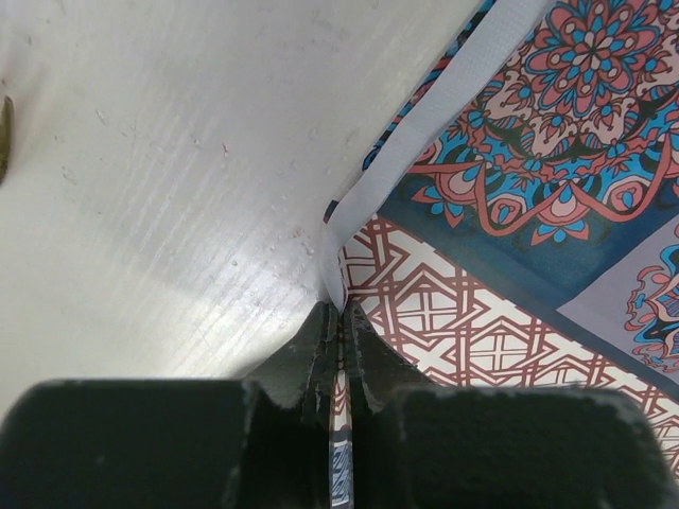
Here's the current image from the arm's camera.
| the spot at pixel (x=137, y=155) compared to the spot at pixel (x=297, y=455), nearer | The spot at pixel (x=297, y=455). |
| the spot at pixel (x=257, y=199) depth value | 12.2 cm. |
| more distant of the spot at pixel (x=429, y=326) / the spot at pixel (x=215, y=384) | The spot at pixel (x=429, y=326). |
| the spot at pixel (x=81, y=193) depth from viewpoint | 12.3 cm. |
| the spot at pixel (x=524, y=361) distance from lens | 15.6 cm. |
